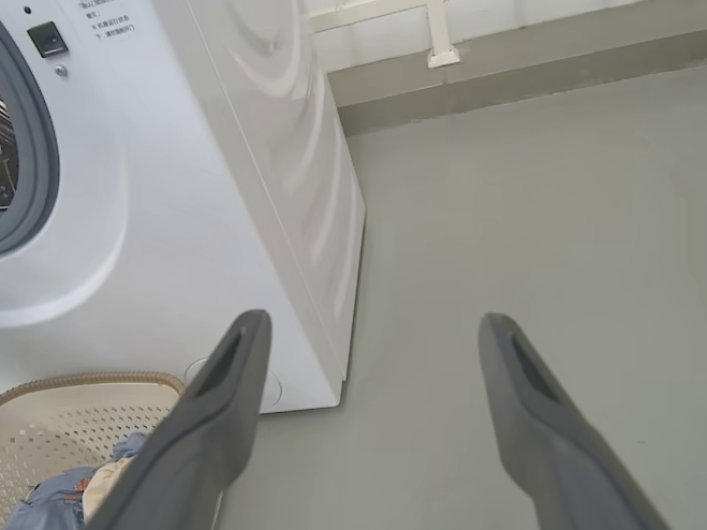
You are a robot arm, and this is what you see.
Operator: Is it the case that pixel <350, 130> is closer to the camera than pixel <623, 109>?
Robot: No.
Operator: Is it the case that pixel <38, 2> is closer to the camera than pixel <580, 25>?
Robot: Yes.
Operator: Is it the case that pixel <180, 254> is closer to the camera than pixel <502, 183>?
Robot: Yes.
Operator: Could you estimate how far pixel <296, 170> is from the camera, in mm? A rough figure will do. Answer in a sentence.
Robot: It's 560 mm away.
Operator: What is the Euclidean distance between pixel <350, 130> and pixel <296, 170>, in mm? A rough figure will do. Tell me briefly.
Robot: Just about 613 mm.
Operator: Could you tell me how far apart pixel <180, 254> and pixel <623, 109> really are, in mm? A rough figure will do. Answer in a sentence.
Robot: They're about 843 mm apart.
